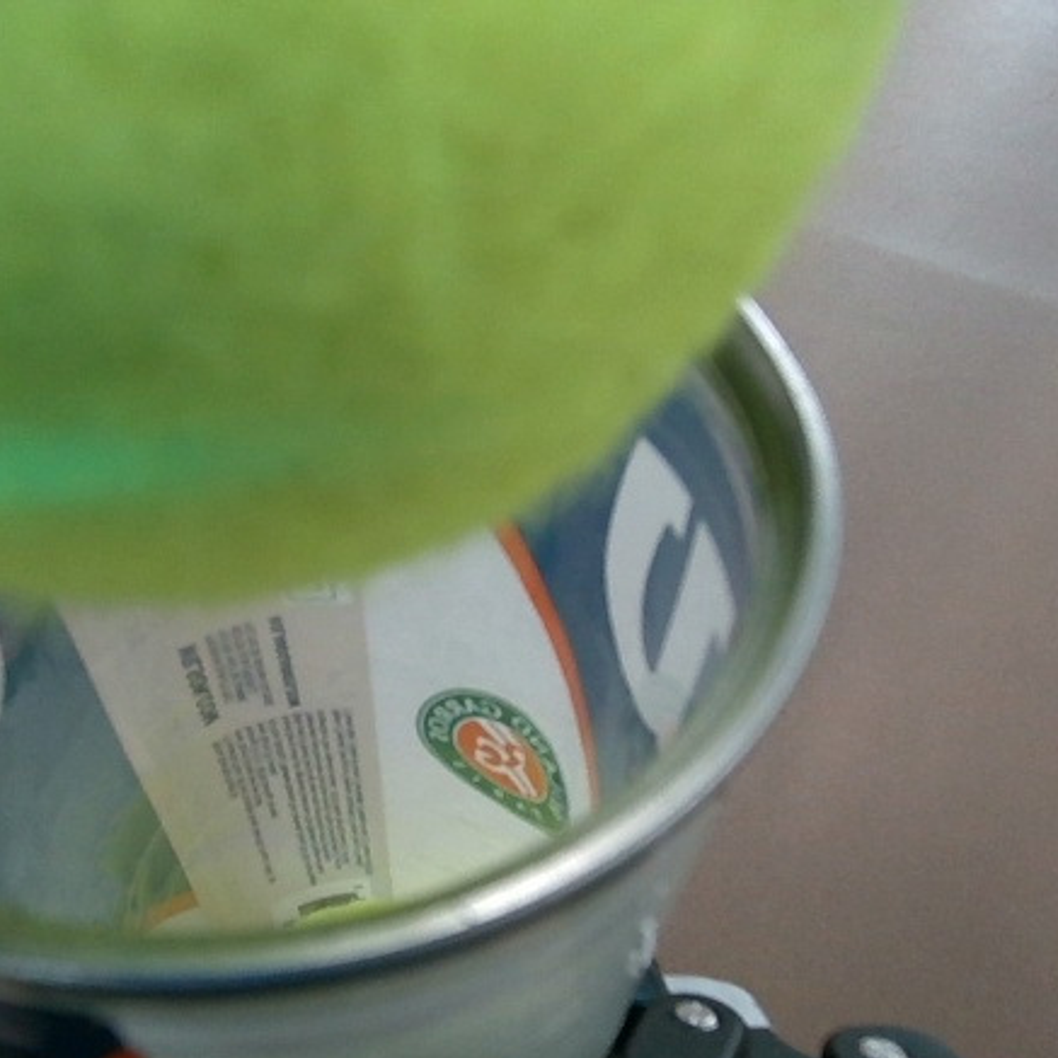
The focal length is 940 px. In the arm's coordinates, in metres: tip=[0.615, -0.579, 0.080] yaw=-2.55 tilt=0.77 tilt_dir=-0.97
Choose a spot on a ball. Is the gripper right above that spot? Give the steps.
Ball: pixel (233, 269)
Going straight down, the gripper lands at: (376, 1050)
Gap right in the image ≈ -0.002 m
Gap up in the image ≈ 0.023 m
Image right, in the arm's axes = (cos(yaw), sin(yaw)) = (cos(-2.55), sin(-2.55)) = (-0.830, -0.558)
Image up, in the arm's axes = (-sin(yaw), cos(yaw)) = (0.558, -0.830)
Move = gap right × image right + gap up × image up = -0.002 × (-0.830, -0.558) + 0.023 × (0.558, -0.830) = (0.014, -0.018) m
Goal = tip + move = (0.615, -0.579) + (0.014, -0.018) = (0.629, -0.597) m
Distance to move = √(0.014² + (-0.018)²) = 0.023 m
Lined up (within 0.02 m)? 0.023 ≥ 0.02, so no
